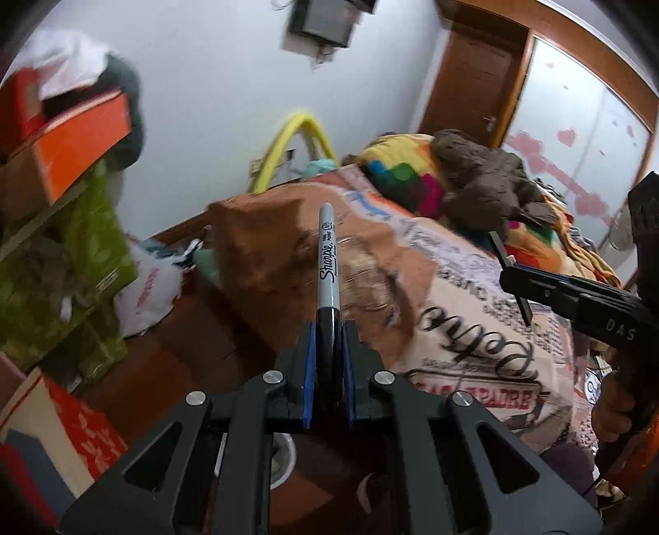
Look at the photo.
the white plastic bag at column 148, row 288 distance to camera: 64.2 centimeters.
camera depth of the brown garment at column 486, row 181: 55.6 centimeters.
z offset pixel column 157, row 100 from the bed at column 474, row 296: 14.3 centimeters.
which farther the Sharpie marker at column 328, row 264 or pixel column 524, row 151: Pixel column 524, row 151.
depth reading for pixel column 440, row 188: 77.1 centimeters.
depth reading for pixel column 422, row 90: 228.8 centimeters.
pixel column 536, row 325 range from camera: 40.9 centimeters.
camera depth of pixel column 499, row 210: 53.6 centimeters.
